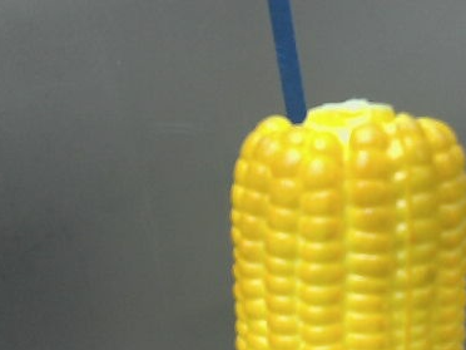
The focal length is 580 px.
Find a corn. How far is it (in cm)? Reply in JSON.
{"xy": [352, 201], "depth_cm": 10.7}
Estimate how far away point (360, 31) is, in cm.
26.7
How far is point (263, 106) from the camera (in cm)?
26.2
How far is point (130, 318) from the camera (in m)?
0.265
